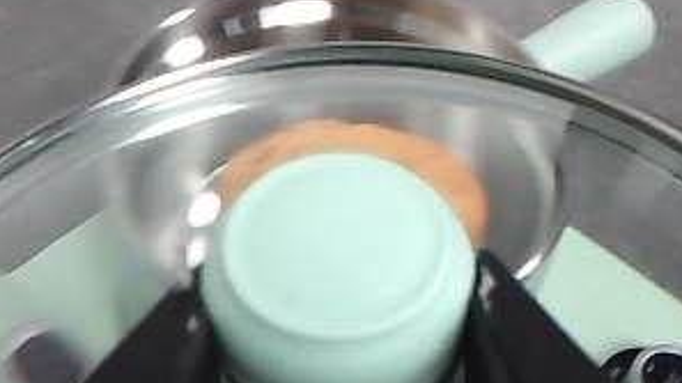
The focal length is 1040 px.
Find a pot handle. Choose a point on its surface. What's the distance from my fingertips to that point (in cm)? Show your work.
Where the fingertips would meet: pixel (349, 294), depth ≈ 12.3 cm
Pot handle: pixel (602, 33), depth ≈ 42.5 cm
Forward = object depth − fingertip depth = 42.5 − 12.3 = 30.2 cm
Right of the fingertips ≈ 10.6 cm
Down from the fingertips ≈ -3.4 cm
Straight-line distance = √(forward² + right² + down²) = √(30.2² + 10.6² + (-3.4)²) = 32.2 cm
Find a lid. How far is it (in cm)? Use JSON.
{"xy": [97, 202], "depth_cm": 17.8}
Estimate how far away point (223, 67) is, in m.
0.186
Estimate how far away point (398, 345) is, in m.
0.103
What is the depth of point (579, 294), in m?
0.384
